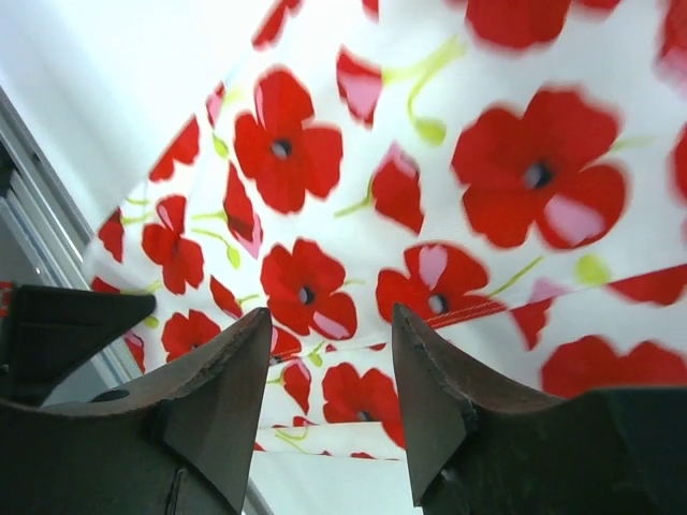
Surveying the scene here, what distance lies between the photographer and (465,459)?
0.06m

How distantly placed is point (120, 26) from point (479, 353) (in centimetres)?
29.1

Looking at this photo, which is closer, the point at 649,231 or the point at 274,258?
the point at 649,231

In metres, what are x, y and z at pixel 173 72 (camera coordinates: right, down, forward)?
(-0.104, -0.114, 0.254)

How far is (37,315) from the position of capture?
9.94 inches

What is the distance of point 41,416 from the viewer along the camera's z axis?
0.04m

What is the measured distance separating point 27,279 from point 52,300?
26.9 centimetres

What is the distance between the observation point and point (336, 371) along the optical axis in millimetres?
246

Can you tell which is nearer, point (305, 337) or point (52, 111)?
point (305, 337)

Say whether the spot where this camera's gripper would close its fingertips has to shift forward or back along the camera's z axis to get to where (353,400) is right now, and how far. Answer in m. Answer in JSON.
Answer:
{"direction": "forward", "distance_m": 0.096}

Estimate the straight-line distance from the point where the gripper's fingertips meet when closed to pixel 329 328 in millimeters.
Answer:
89

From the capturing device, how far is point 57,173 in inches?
14.38

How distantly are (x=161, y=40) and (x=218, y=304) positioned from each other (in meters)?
0.17

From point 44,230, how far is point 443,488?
0.46 metres

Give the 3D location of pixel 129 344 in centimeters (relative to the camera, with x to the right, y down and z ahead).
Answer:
(-19.0, 7.4, 37.0)

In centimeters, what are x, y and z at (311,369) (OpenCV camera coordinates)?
(-2.0, 6.6, 25.6)

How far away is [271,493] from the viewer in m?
0.33

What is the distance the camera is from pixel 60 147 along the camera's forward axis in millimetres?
351

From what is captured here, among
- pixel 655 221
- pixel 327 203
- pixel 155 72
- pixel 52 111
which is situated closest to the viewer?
pixel 655 221

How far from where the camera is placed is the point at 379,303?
212 mm

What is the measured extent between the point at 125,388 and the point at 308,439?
22.6cm

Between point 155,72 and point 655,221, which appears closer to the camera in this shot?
point 655,221

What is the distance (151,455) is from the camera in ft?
0.20

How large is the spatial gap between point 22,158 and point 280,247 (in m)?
0.32

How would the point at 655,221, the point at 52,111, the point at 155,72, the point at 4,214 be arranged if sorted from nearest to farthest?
the point at 655,221 < the point at 155,72 < the point at 52,111 < the point at 4,214

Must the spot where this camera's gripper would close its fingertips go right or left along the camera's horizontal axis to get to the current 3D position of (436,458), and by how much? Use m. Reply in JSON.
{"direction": "right", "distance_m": 0.022}

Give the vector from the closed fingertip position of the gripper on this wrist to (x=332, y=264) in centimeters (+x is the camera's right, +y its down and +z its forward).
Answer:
(-0.2, -1.7, 6.9)
